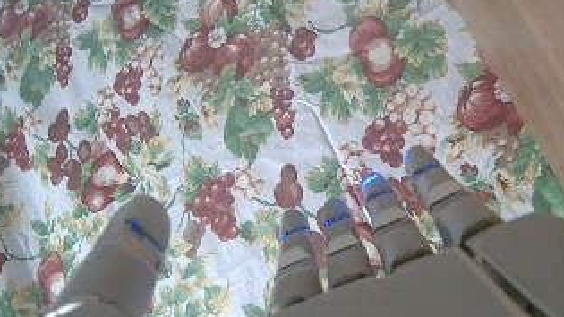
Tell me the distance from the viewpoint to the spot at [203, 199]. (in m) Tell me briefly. Estimated at 0.589 m.
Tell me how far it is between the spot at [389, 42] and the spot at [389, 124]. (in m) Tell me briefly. approx 0.103 m
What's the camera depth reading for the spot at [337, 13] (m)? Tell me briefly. Looks like 0.558 m.
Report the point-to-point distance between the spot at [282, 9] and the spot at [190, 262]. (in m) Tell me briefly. That's roughly 0.354 m.
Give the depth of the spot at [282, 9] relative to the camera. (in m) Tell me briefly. About 0.593 m from the camera.
